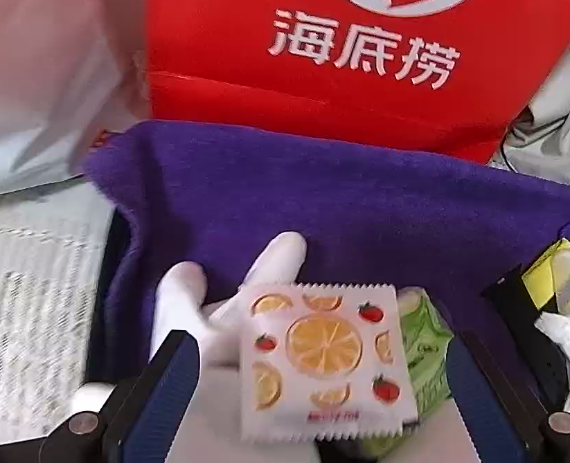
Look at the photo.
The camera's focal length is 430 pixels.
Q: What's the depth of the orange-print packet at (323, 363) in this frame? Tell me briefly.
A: The orange-print packet at (323, 363) sits about 147 mm away.
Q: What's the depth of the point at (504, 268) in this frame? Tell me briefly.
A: The point at (504, 268) sits about 245 mm away.
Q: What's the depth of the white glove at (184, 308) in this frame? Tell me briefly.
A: The white glove at (184, 308) sits about 153 mm away.
